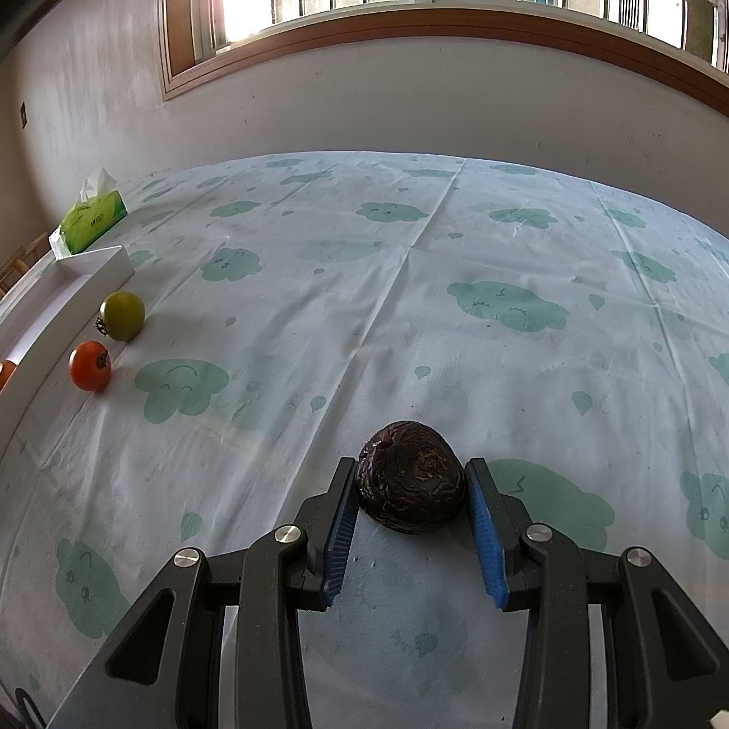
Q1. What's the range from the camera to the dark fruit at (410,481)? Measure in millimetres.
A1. It's roughly 103 mm from the lens.

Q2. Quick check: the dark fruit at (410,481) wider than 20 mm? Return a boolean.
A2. true

